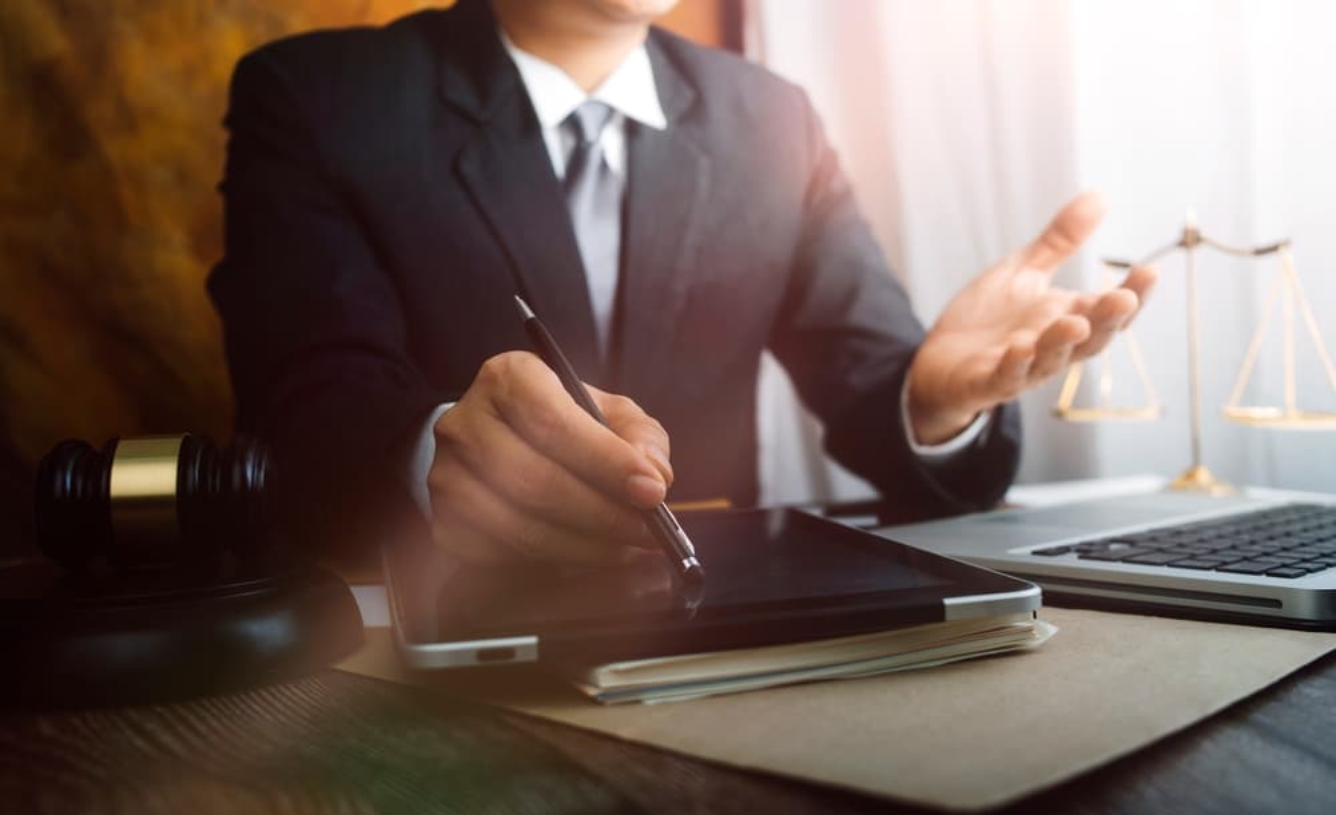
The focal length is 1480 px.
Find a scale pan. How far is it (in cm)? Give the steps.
Location: (1109, 414)
Edges: (1053, 414), (1162, 413)
Size in pixels = √((1162 - 1053)² + (414 - 413)²) = 109 px
Physical size ≈ 7.6 cm
Depth = focal length · physical size / size in pixels = 1480 · 7.6 / 109 = 103.2 cm
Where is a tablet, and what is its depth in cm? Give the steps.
Location: (672, 611)
Edges: (394, 616), (1030, 584)
Size in pixels = √((1030 - 394)² + (616 - 584)²) = 637 px
Physical size ≈ 22.4 cm
Depth = focal length · physical size / size in pixels = 1480 · 22.4 / 637 = 52.0 cm
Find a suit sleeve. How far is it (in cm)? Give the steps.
Location: (309, 315)
Edges: (249, 59), (361, 532)
Size in pixels = √((361 - 249)² + (532 - 59)²) = 486 px
Physical size ≈ 29.9 cm
Depth = focal length · physical size / size in pixels = 1480 · 29.9 / 486 = 91.1 cm
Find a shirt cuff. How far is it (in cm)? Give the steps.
Location: (424, 461)
Edges: (422, 515), (437, 405)
Size in pixels = √((437 - 422)² + (515 - 405)²) = 111 px
Physical size ≈ 5.4 cm
Depth = focal length · physical size / size in pixels = 1480 · 5.4 / 111 = 72.0 cm
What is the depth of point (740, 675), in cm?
49.3
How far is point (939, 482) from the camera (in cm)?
91.2
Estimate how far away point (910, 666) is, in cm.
50.9
